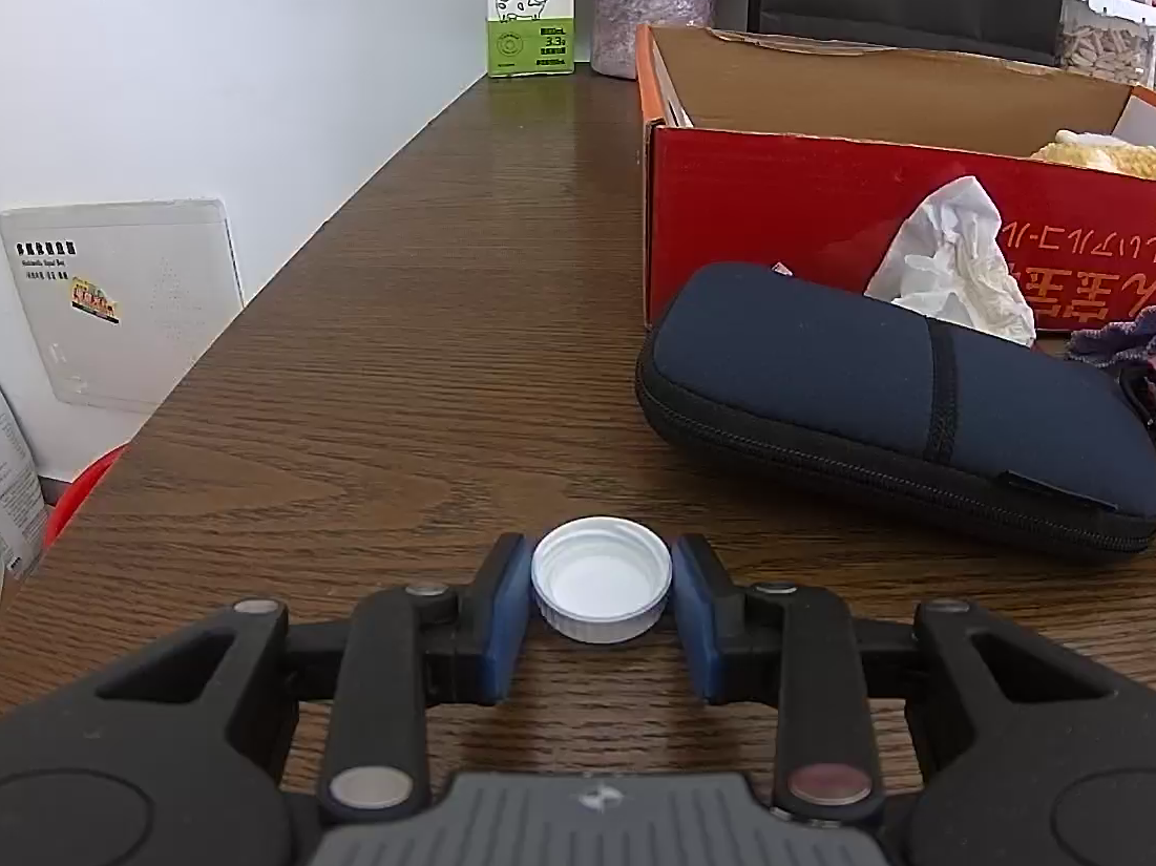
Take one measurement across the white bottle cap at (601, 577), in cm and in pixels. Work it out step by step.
True span: about 2.7 cm
Edges: (601, 516), (601, 645)
Span in pixels = 645 - 516 = 129 px
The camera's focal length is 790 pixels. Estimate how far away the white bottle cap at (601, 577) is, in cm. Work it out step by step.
Depth = focal length * true span / span in pixels = 790 * 2.7 / 129 = 16.5 cm
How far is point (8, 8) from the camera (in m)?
0.709
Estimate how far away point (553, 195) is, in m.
0.384
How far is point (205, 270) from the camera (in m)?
0.883
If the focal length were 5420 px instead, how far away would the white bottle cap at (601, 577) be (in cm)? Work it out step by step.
Depth = focal length * true span / span in pixels = 5420 * 2.7 / 129 = 113.4 cm
